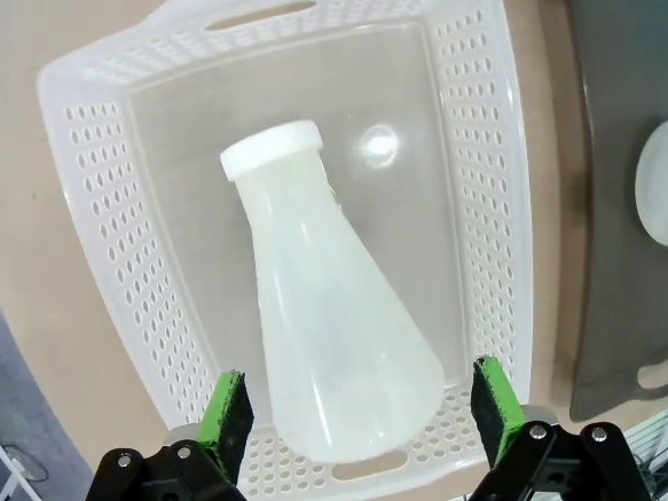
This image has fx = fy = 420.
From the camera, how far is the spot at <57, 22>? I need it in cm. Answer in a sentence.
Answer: The distance from the camera to the spot at <57, 22> is 19 cm.
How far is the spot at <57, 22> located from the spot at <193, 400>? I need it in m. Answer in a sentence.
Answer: The spot at <57, 22> and the spot at <193, 400> sit about 0.26 m from each other.
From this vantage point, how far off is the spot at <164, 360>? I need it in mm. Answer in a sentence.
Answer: From the viewpoint of this photo, the spot at <164, 360> is 215 mm away.
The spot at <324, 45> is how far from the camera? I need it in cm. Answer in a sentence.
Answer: The spot at <324, 45> lies at roughly 22 cm from the camera.
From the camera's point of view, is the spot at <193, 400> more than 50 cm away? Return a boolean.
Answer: false
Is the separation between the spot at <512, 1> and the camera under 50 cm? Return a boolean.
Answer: true
